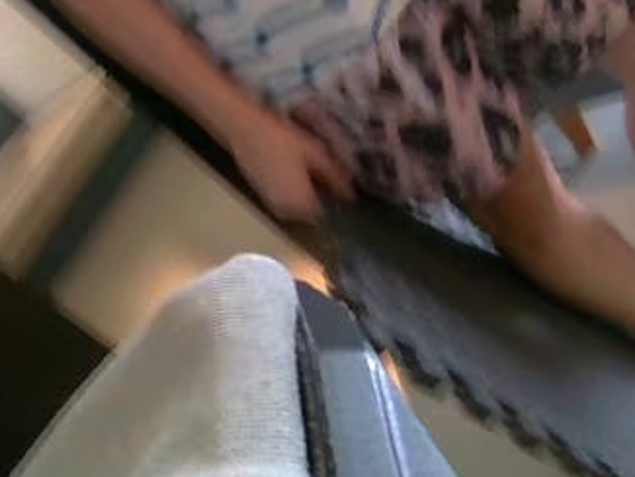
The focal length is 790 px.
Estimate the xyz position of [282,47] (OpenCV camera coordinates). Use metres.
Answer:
(-0.033, -0.171, 0.698)

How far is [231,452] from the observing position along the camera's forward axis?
0.07 meters

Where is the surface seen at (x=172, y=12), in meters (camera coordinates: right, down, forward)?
(-0.131, -0.204, 0.690)

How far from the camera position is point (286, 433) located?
7.5 cm

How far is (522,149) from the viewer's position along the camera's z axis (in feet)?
2.56

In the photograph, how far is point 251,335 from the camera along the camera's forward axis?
0.269ft

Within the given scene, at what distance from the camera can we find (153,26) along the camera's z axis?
0.68m

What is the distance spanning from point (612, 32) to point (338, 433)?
778 millimetres

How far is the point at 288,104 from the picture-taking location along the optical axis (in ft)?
2.40

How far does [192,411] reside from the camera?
0.07m

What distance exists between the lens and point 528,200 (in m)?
0.84

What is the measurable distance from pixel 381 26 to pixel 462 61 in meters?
0.10

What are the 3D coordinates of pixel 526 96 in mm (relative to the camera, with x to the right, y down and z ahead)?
(203, -141, 803)

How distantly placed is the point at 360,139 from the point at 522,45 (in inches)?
6.92

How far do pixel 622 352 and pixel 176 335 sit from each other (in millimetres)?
922

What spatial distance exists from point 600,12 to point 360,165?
0.859 ft

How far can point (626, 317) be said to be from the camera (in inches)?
36.90
